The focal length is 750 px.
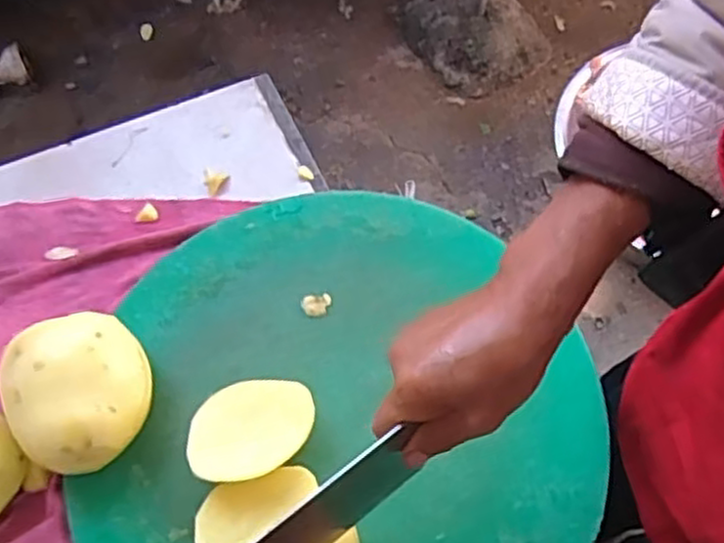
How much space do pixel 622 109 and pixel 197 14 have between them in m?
1.63

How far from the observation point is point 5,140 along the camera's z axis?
1782mm

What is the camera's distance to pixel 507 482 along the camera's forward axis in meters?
0.56

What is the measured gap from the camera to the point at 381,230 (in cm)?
66.0

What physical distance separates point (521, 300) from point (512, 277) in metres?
0.02

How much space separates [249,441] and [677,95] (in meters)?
0.37

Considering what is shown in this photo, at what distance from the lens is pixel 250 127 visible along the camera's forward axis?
754 millimetres

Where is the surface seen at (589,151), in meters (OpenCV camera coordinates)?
(0.117, -0.061, 0.378)

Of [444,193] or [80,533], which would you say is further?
[444,193]

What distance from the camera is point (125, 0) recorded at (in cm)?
193.9

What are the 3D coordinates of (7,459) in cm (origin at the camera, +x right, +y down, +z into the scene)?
(-25.5, 13.6, 55.1)

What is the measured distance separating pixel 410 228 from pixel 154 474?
0.954ft

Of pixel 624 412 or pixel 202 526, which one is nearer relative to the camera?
pixel 202 526

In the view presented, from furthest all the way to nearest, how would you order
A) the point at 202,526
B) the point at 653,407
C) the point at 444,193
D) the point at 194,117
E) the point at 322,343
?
the point at 444,193 → the point at 194,117 → the point at 653,407 → the point at 322,343 → the point at 202,526

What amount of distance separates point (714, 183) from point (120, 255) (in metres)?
0.51

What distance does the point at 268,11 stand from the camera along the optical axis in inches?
70.25

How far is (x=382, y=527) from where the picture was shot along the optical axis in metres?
0.55

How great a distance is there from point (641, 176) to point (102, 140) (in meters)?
0.55

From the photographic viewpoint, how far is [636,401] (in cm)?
70.8

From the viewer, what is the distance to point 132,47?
1779mm

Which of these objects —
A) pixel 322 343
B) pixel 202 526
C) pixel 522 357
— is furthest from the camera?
pixel 322 343

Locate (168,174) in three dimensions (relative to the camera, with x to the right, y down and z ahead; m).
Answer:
(-0.185, -0.093, 0.729)

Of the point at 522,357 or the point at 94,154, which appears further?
the point at 94,154
